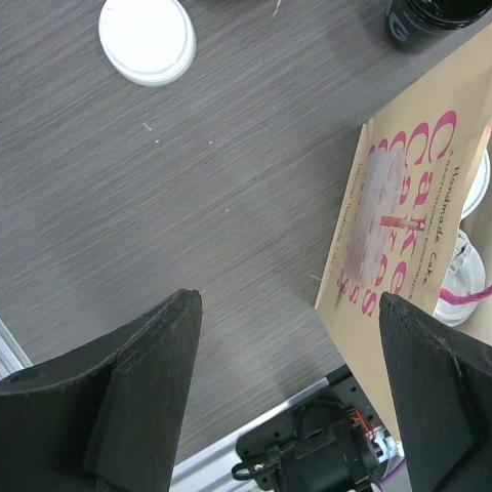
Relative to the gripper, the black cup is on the right.
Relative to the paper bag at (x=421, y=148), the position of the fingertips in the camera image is lower.
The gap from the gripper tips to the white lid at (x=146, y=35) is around 35 centimetres.
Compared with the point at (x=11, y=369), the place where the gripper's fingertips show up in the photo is higher.
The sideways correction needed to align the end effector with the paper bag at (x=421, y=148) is 8 centimetres to the right.
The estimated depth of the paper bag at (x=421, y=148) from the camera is 25 centimetres.
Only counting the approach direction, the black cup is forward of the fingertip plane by 30 centimetres.
